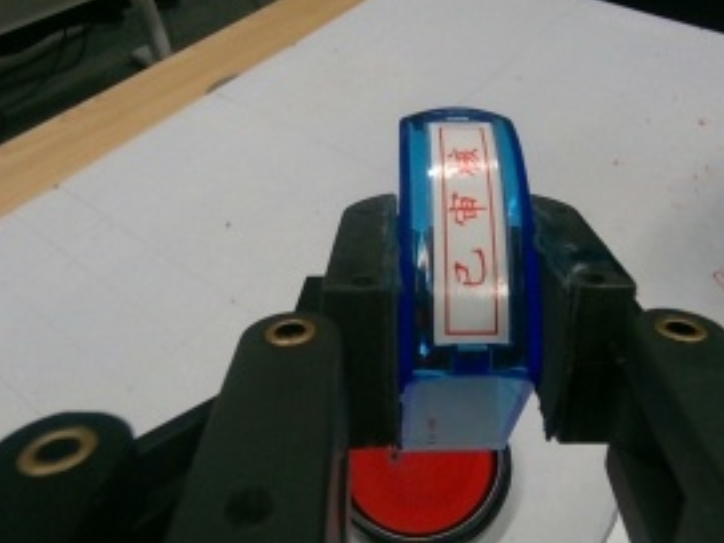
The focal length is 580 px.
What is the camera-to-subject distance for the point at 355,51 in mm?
437

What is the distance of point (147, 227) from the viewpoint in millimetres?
330

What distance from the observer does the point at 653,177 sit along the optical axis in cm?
32.2

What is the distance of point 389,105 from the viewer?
0.388 meters

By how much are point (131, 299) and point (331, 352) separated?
24.8 cm

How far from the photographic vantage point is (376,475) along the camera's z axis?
0.700ft

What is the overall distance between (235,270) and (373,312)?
23.4 centimetres

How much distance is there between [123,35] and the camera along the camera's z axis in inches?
69.38

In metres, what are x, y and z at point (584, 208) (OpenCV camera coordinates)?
(0.124, -0.035, 0.310)

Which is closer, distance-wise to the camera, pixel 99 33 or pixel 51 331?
pixel 51 331

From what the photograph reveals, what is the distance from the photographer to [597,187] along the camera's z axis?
321mm

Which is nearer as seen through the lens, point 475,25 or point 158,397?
point 158,397

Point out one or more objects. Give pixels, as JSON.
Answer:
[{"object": "blue stamp", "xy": [467, 243]}]

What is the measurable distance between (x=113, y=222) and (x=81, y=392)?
10.8 cm

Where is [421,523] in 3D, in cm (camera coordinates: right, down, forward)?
(2.1, 8.8, 20.0)

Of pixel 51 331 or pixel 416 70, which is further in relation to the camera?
pixel 416 70

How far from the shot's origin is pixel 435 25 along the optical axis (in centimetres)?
45.5

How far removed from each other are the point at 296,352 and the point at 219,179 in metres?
0.296
